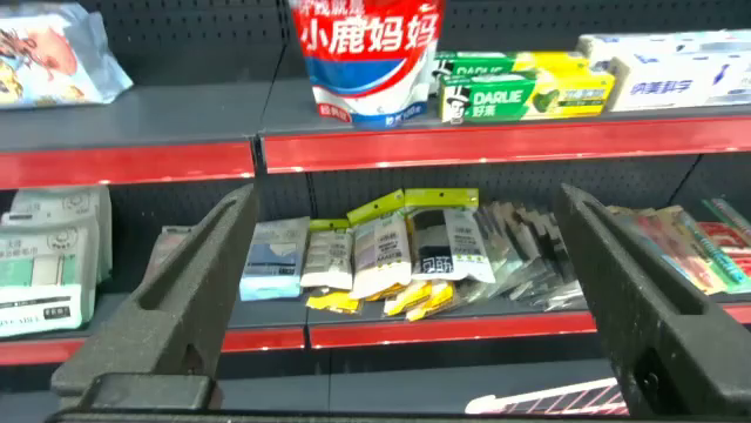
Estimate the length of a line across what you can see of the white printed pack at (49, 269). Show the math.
Real size ~ 21.7 cm
Edge pixels: (49, 225), (49, 329)
Size in pixels = 329 - 225 = 104 px
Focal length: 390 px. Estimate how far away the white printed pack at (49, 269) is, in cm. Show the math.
Depth = focal length * real size / size in pixels = 390 * 21.7 / 104 = 81.4 cm
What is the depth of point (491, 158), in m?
0.443
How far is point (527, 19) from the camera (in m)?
0.664
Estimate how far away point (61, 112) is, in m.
0.496
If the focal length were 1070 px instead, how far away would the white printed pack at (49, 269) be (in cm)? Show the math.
Depth = focal length * real size / size in pixels = 1070 * 21.7 / 104 = 223.3 cm
